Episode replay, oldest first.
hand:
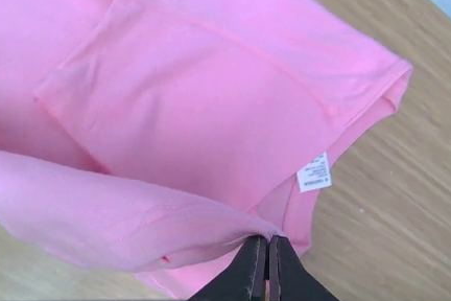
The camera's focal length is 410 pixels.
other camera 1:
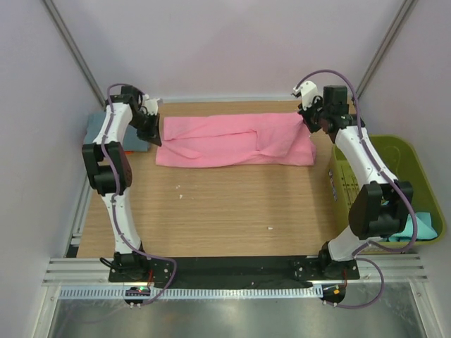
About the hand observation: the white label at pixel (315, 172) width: 29 millimetres
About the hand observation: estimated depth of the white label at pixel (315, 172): 360 millimetres
